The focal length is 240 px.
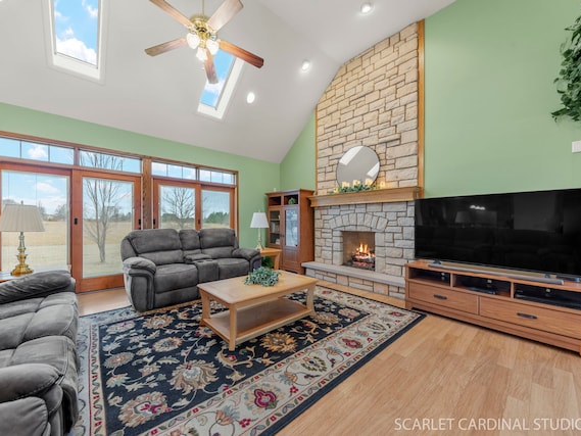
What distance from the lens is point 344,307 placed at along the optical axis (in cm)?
310

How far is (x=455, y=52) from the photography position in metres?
3.36

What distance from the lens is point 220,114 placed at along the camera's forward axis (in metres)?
4.44

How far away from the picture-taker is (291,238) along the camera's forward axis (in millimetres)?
5114

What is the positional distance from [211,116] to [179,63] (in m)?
1.01

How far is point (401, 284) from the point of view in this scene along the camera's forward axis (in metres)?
3.43

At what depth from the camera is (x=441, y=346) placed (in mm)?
2238

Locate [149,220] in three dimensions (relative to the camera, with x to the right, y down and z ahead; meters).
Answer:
(-2.50, 0.03, 4.14)

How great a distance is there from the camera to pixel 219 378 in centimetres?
171

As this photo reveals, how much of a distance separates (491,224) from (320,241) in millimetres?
2719

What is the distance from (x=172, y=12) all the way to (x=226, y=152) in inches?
119

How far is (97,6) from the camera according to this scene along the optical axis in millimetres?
2782

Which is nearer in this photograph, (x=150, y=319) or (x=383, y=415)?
(x=383, y=415)

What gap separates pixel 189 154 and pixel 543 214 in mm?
5004

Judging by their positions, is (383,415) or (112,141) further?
(112,141)

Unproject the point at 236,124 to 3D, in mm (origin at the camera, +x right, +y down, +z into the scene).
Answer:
(-1075, -1841, 4684)

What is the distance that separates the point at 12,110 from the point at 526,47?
20.4ft

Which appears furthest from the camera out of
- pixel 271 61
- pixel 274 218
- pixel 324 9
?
pixel 274 218

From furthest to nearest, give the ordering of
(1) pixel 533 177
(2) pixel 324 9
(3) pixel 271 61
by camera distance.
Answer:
(3) pixel 271 61 → (2) pixel 324 9 → (1) pixel 533 177

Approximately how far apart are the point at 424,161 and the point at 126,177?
186 inches

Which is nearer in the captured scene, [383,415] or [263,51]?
[383,415]

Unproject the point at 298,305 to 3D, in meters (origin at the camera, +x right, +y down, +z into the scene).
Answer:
(0.08, 1.01, 2.81)

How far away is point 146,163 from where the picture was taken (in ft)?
13.4
